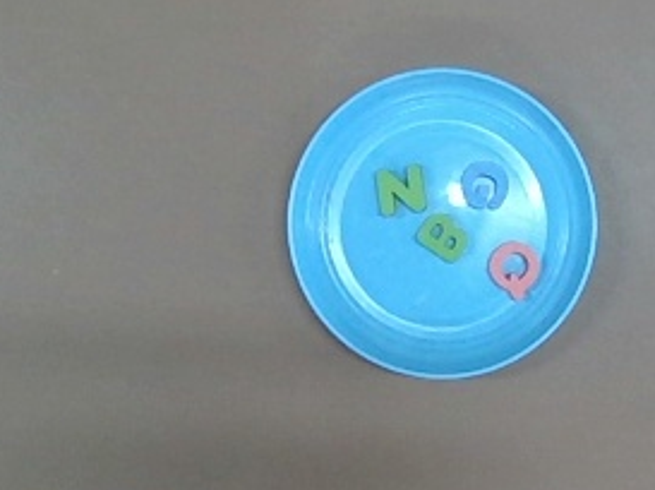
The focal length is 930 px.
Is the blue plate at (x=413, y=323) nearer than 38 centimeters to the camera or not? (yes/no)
No
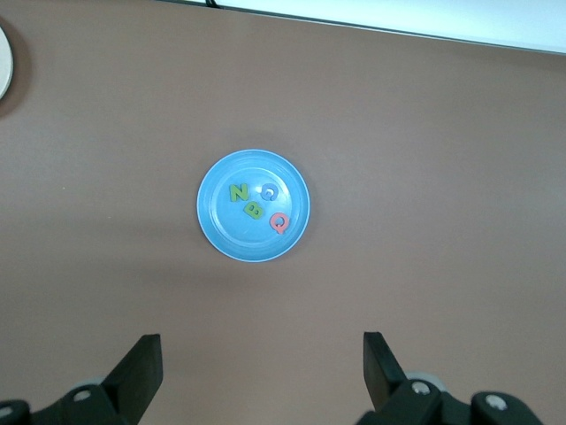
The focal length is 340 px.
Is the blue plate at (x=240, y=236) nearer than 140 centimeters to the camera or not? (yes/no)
Yes
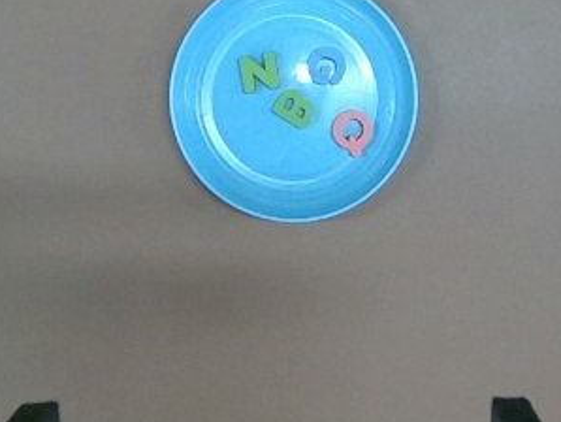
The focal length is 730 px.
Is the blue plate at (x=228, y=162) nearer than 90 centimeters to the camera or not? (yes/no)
Yes
